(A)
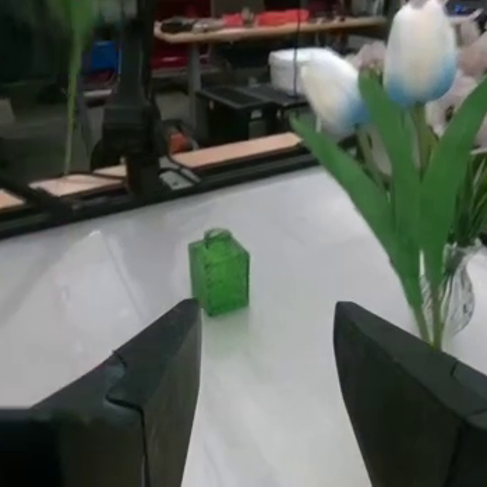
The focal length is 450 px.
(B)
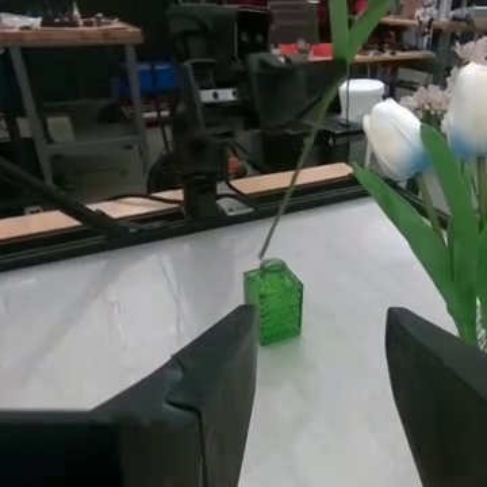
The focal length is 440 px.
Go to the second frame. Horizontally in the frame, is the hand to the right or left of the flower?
Left
